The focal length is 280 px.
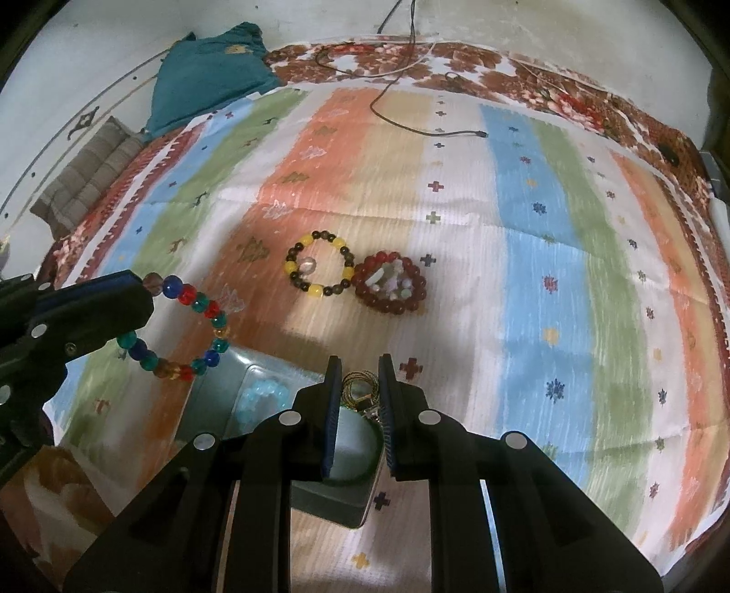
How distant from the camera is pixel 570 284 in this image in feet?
0.828

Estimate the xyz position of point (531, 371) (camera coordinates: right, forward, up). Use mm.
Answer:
(151, 216, -66)

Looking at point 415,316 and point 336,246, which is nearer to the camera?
point 415,316

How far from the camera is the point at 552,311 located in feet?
0.792

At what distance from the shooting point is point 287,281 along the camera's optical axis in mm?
279

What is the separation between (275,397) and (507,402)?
0.197m

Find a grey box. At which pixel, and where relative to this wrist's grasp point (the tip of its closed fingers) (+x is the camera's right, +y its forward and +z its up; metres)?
(215,388), offset (-0.117, 0.059, -0.033)

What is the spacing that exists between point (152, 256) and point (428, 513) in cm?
44.7

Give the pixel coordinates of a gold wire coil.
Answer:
(358, 386)

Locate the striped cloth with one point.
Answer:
[525, 274]

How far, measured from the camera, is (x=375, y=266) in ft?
0.926

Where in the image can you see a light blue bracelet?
(263, 397)

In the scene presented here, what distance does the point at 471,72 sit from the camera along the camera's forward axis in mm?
521

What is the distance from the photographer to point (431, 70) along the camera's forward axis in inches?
21.15

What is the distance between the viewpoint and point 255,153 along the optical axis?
15.74 inches

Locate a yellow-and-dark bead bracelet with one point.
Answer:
(320, 265)

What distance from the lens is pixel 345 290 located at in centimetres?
27.2

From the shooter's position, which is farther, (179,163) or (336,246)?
(179,163)

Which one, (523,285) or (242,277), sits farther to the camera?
(242,277)

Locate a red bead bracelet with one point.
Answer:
(390, 283)

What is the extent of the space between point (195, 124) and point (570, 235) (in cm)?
80.2

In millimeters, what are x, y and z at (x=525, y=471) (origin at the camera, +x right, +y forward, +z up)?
(40, 52, -43)

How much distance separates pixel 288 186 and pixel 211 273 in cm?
15.5
